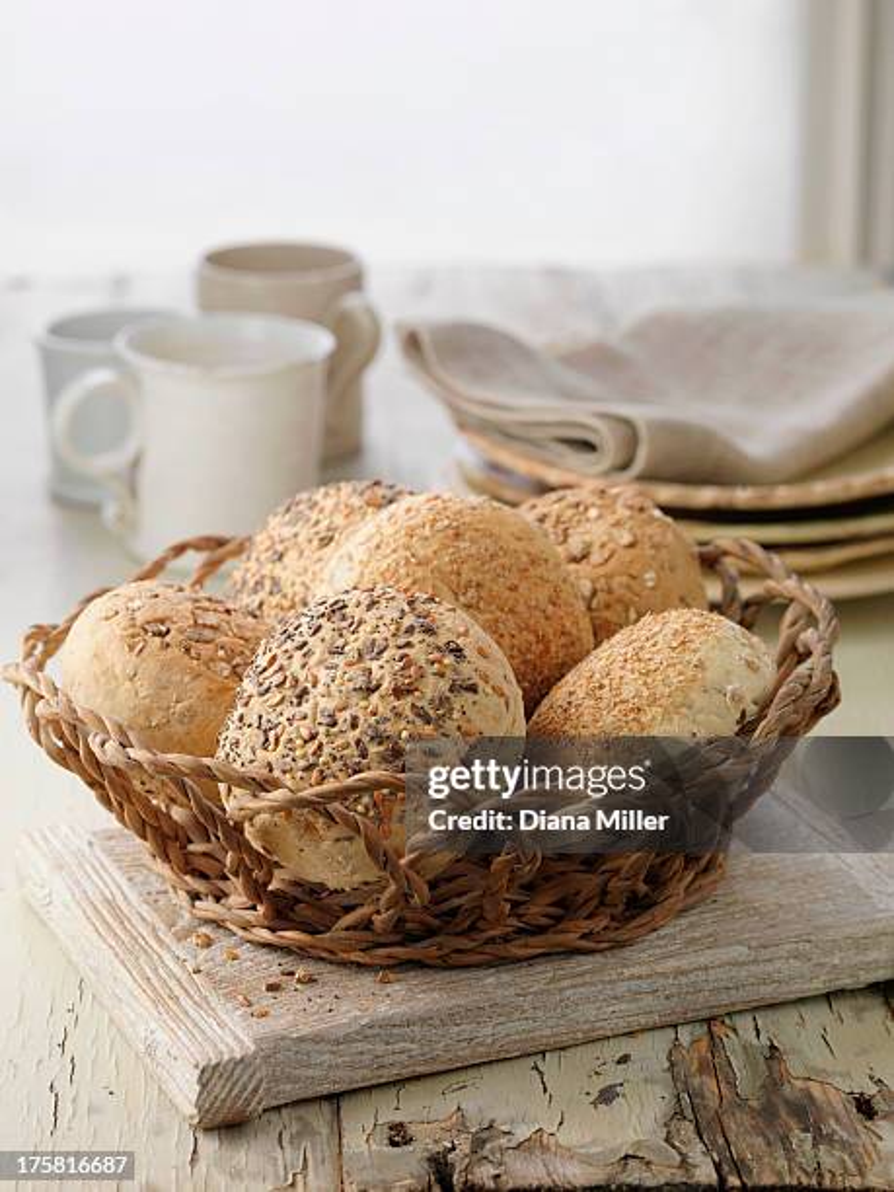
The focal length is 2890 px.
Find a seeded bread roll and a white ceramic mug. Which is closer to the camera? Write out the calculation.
Seeded bread roll: pixel (359, 711), depth: about 85.3 cm
White ceramic mug: pixel (203, 423), depth: about 121.7 cm
Depths: 85.3 < 121.7
Closer to the camera: seeded bread roll
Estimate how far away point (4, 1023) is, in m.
0.891
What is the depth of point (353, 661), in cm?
86.1
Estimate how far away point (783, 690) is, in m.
0.886
